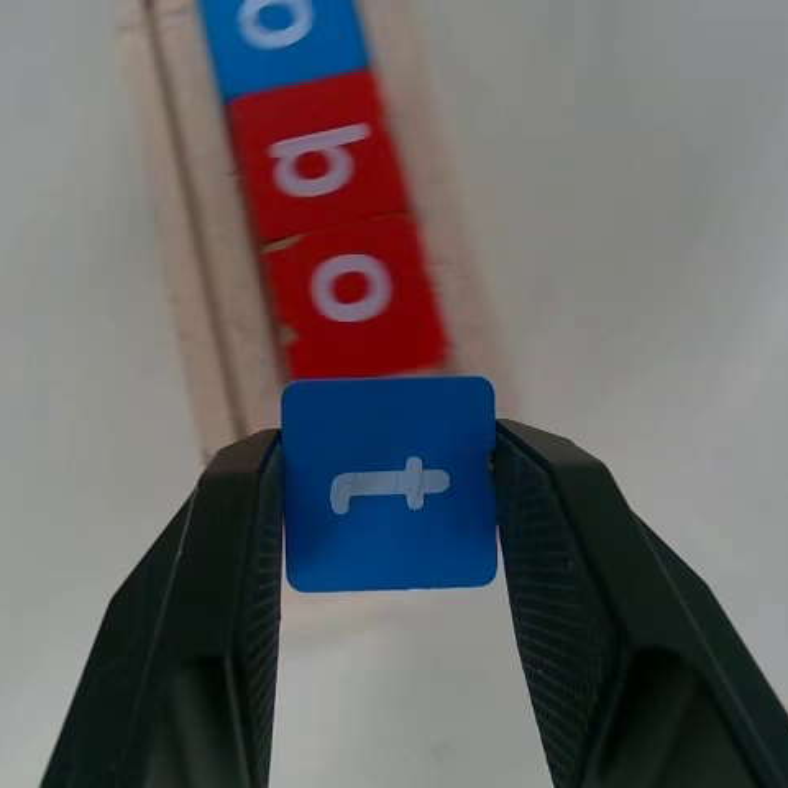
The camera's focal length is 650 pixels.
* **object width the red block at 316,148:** 2.7 cm
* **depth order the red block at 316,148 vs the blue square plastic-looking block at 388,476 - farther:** The red block
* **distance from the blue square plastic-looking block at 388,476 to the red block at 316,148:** 6.2 cm
